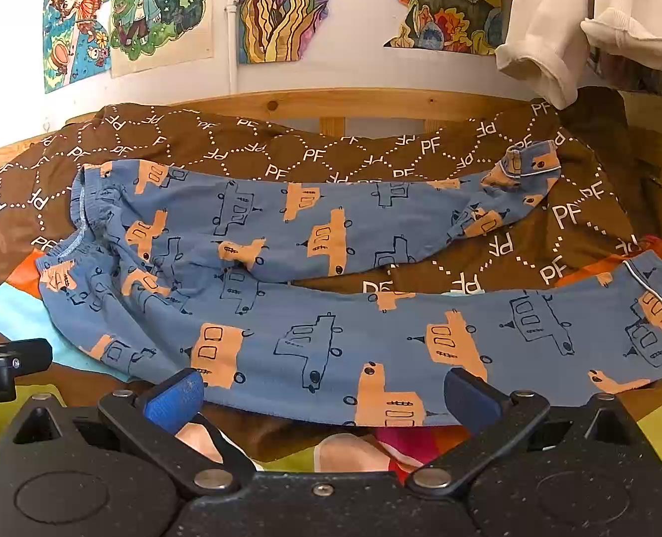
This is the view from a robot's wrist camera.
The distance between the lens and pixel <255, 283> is 14.7 inches.
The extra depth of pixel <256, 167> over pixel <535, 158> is 6.6 inches.
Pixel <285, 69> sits 26.5 inches from the camera.
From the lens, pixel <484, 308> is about 12.0 inches away.
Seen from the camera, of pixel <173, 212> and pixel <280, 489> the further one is pixel <173, 212>.
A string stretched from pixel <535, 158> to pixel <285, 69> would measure 20.5 inches.
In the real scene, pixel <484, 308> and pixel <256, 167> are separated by 15.5 inches, point to point.
